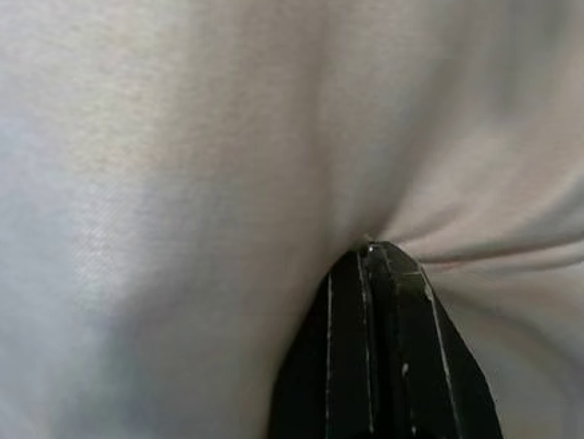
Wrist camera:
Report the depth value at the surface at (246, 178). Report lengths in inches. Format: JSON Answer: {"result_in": 2.5}
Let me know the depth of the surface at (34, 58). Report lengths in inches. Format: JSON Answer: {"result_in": 2.5}
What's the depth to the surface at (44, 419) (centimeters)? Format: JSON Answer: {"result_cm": 8.1}
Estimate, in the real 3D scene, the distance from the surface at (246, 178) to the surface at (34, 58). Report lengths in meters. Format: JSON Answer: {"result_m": 0.027}
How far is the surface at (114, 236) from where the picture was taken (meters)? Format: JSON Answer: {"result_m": 0.061}
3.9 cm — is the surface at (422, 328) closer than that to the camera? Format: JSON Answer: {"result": false}
